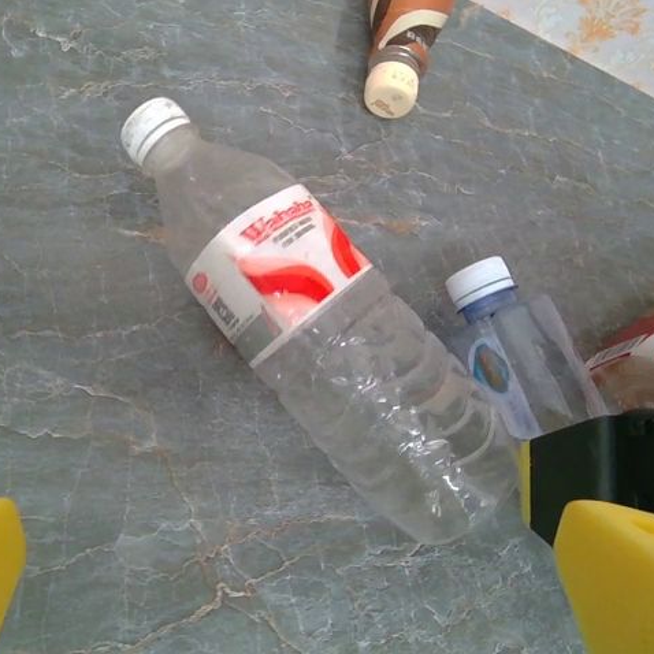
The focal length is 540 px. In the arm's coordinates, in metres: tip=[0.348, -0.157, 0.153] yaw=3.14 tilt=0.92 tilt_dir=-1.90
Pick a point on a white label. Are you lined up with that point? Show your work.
White label: at (281, 260)
Where the gripper would land if it went straight down: (156, 541)
Error right in the image ≈ 0.030 m
Error up in the image ≈ 0.101 m
Image right, in the arm's axes = (cos(yaw), sin(yaw)) = (cos(3.14), sin(3.14)) = (-1.000, 0.002)
Image up, in the arm's axes = (-sin(yaw), cos(yaw)) = (-0.002, -1.000)
Move = error right × image right + error up × image up = 0.030 × (-1.000, 0.002) + 0.101 × (-0.002, -1.000) = (-0.030, -0.101) m
Goal = tip + move = (0.348, -0.157) + (-0.030, -0.101) = (0.318, -0.258) m
Length of the move = √((-0.030)² + (-0.101)²) = 0.105 m
Lined up (within 0.02 m)? 0.105 ≥ 0.02, so no
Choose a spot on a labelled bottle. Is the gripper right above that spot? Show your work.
Labelled bottle: at (375, 387)
Where the gripper would land if it went straight down: (156, 541)
Error right in the image ≈ 0.071 m
Error up in the image ≈ 0.056 m
Image right, in the arm's axes = (cos(yaw), sin(yaw)) = (cos(3.14), sin(3.14)) = (-1.000, 0.002)
Image up, in the arm's axes = (-sin(yaw), cos(yaw)) = (-0.002, -1.000)
Move = error right × image right + error up × image up = 0.071 × (-1.000, 0.002) + 0.056 × (-0.002, -1.000) = (-0.071, -0.056) m
Goal = tip + move = (0.348, -0.157) + (-0.071, -0.056) = (0.277, -0.213) m
Length of the move = √((-0.071)² + (-0.056)²) = 0.090 m
Lined up (within 0.02 m)? 0.090 ≥ 0.02, so no
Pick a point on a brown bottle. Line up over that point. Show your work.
Brown bottle: at (405, 23)
Where the gripper would land if it went straight down: (156, 541)
Error right in the image ≈ 0.120 m
Error up in the image ≈ 0.297 m
Image right, in the arm's axes = (cos(yaw), sin(yaw)) = (cos(3.14), sin(3.14)) = (-1.000, 0.002)
Image up, in the arm's axes = (-sin(yaw), cos(yaw)) = (-0.002, -1.000)
Move = error right × image right + error up × image up = 0.120 × (-1.000, 0.002) + 0.297 × (-0.002, -1.000) = (-0.121, -0.297) m
Goal = tip + move = (0.348, -0.157) + (-0.121, -0.297) = (0.227, -0.454) m
Length of the move = √((-0.121)² + (-0.297)²) = 0.321 m
Lined up to begin with (within 0.02 m)? 0.321 ≥ 0.02, so no
